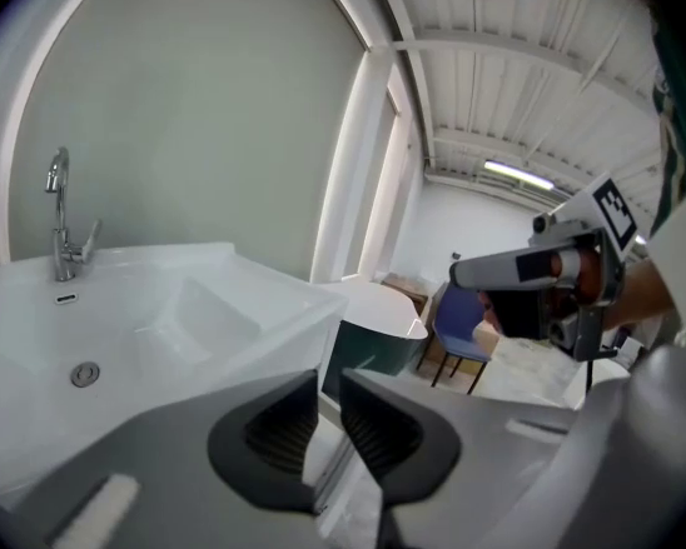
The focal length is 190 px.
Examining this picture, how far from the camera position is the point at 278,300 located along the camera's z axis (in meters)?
0.41

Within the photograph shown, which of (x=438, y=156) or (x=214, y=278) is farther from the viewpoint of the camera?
(x=438, y=156)

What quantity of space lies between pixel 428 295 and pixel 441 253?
2550mm

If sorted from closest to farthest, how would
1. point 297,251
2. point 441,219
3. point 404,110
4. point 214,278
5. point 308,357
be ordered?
point 308,357 → point 214,278 → point 297,251 → point 404,110 → point 441,219

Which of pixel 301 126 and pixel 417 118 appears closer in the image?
pixel 301 126

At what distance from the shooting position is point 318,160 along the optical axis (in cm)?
110.6

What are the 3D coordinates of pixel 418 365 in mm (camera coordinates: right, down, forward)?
(632, 750, 1418)

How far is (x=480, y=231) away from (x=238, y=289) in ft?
14.73

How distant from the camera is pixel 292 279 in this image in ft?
1.68

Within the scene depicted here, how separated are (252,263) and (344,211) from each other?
0.91m

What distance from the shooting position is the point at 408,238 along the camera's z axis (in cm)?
401.1

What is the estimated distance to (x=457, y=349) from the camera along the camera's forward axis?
3.394ft

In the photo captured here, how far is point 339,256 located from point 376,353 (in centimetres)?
93.7

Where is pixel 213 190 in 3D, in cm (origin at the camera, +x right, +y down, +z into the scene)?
(-50.1, -33.5, 61.6)

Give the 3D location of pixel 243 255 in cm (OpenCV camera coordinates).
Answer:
(-48.2, -9.4, 84.8)

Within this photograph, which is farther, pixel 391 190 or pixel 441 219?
pixel 441 219

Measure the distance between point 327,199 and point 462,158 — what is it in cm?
327.2

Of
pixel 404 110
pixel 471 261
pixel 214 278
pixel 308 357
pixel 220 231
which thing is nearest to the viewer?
pixel 471 261

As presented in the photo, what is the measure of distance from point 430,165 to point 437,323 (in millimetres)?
3647

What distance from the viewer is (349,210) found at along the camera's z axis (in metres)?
1.36

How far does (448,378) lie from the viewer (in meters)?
1.32

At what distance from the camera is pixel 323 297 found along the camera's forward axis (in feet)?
1.48

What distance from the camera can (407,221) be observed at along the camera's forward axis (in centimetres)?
329.2
